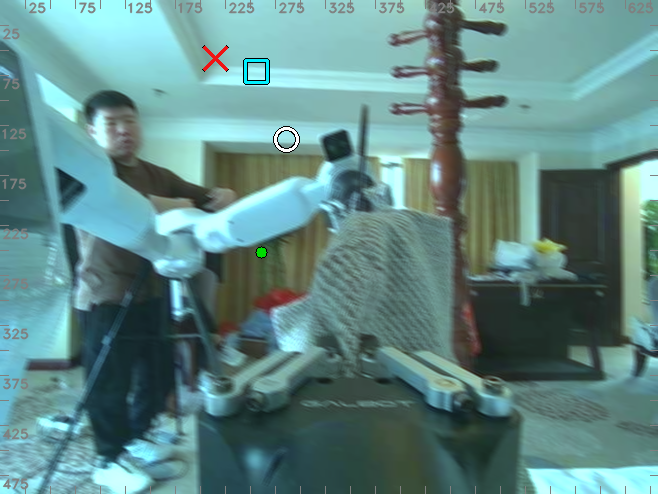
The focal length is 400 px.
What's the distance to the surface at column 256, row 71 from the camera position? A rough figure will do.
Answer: 353 centimetres
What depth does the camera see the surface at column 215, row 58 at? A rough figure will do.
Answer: 334 centimetres
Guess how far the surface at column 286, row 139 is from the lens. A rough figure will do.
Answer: 452 centimetres
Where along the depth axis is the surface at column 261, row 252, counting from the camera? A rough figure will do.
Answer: 492 centimetres
